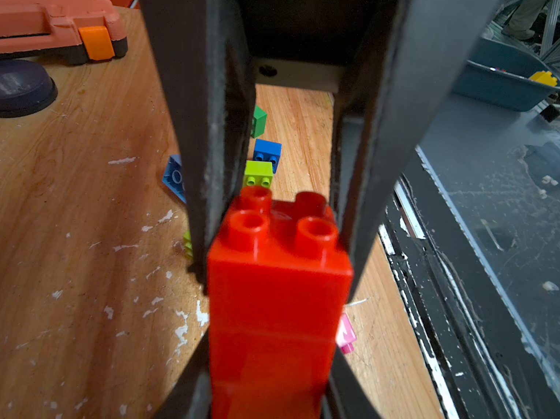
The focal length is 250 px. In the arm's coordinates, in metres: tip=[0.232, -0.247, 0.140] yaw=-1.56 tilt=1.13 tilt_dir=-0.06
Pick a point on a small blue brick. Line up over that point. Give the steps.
Small blue brick: at (267, 150)
Where the gripper would land: (267, 331)
Offset right in the picture ≈ 0.012 m
Offset up in the picture ≈ 0.192 m
Picture right, in the arm's axes = (cos(yaw), sin(yaw)) = (cos(-1.56), sin(-1.56)) = (0.011, -1.000)
Picture up, in the arm's axes = (-sin(yaw), cos(yaw)) = (1.000, 0.011)
Move = offset right × picture right + offset up × picture up = 0.012 × (0.011, -1.000) + 0.192 × (1.000, 0.011) = (0.192, -0.010) m
Goal = tip + move = (0.232, -0.247) + (0.192, -0.010) = (0.424, -0.257) m
Length of the move = √(0.192² + (-0.010)²) = 0.192 m
Lined up already (within 0.02 m)? 0.192 ≥ 0.02, so no
